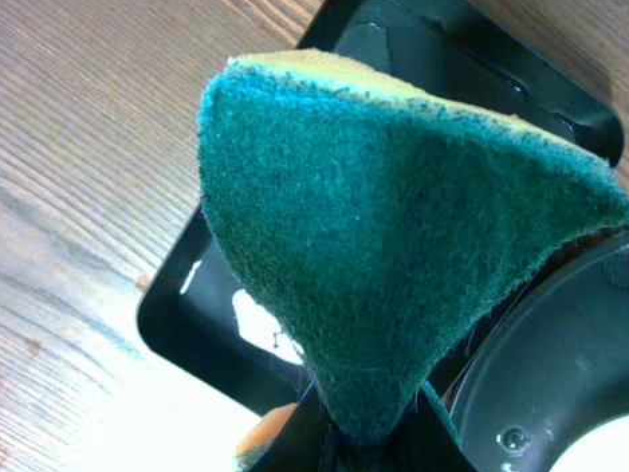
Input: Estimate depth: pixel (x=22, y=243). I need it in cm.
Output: 32.5 centimeters.
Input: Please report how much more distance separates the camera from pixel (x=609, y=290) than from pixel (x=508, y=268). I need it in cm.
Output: 21.5 centimeters.
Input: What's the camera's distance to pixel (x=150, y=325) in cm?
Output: 28.6 centimeters.
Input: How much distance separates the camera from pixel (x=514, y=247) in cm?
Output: 6.2 centimeters.
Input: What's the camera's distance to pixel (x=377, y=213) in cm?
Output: 6.2 centimeters.
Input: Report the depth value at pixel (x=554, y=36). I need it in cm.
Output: 26.3 centimeters.
